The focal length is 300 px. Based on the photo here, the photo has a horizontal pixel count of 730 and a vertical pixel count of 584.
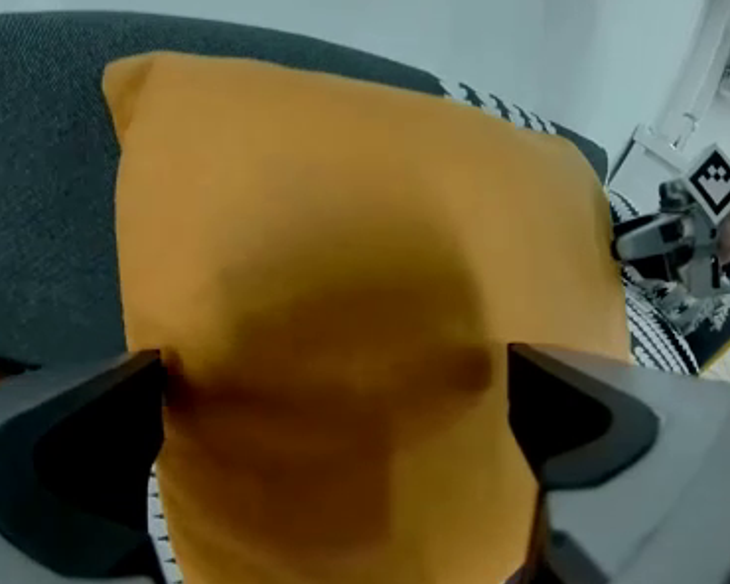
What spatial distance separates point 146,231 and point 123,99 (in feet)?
0.243

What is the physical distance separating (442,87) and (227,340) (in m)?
0.322

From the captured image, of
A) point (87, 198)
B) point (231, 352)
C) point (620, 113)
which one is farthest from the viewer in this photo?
point (620, 113)

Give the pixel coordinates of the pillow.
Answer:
(340, 247)

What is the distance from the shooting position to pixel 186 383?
106mm

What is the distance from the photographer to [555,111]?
1.505 feet

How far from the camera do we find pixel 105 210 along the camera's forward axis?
13.5cm

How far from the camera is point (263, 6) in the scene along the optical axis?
0.162m

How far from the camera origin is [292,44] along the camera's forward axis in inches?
7.10

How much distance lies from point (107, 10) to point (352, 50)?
20.9 centimetres

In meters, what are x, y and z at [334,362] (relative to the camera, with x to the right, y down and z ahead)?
(-0.011, 0.027, 0.114)

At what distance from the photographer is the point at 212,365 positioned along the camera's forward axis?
0.104 m

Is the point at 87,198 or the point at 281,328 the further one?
the point at 87,198

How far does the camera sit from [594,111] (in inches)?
21.27

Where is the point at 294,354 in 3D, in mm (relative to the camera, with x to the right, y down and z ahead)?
(-25, 23, 109)

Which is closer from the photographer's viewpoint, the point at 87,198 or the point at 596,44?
the point at 87,198

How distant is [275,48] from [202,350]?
0.714 feet

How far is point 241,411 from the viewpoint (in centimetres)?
11.0
